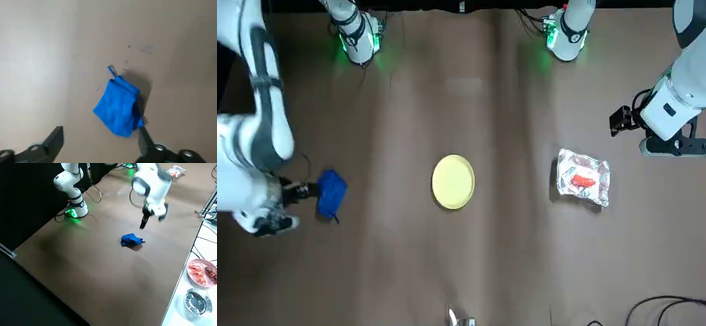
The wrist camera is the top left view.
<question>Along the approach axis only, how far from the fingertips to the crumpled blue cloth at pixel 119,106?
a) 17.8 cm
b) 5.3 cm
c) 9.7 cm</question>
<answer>a</answer>
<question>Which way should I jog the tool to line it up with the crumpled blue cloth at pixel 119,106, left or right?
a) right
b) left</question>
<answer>a</answer>
